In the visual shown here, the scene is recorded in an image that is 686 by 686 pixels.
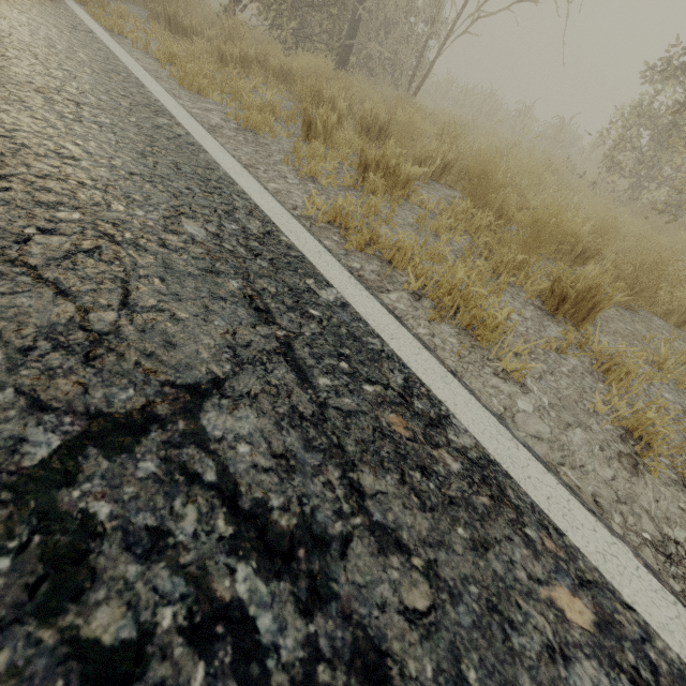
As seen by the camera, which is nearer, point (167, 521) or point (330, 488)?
point (167, 521)

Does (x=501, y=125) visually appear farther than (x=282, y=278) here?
Yes

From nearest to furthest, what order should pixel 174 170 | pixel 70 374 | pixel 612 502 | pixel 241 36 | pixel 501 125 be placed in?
pixel 70 374 < pixel 612 502 < pixel 174 170 < pixel 241 36 < pixel 501 125

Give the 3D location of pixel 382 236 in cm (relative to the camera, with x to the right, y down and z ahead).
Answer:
(26, -70, 224)

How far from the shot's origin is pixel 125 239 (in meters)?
1.11

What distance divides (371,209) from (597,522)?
2.23 metres

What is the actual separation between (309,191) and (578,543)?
2.50m

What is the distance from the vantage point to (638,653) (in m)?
0.70

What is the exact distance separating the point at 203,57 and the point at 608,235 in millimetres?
6414

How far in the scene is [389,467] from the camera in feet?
2.69

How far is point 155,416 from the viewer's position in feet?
2.30

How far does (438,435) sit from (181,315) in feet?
2.59

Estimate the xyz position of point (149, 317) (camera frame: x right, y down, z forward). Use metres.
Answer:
(-0.50, -0.07, 0.89)

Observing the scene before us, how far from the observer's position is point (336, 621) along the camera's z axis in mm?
554

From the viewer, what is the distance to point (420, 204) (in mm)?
3266

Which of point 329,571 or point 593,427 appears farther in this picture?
point 593,427

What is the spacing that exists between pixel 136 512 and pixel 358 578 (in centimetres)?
40

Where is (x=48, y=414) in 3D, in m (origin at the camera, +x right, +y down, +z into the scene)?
(-0.54, 0.13, 0.63)

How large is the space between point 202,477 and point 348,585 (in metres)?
0.33

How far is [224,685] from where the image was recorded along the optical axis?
0.46 meters

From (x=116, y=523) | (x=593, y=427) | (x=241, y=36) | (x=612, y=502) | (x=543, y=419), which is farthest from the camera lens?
(x=241, y=36)

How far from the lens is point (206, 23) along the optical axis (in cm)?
801

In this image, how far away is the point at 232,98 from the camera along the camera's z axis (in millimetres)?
3957
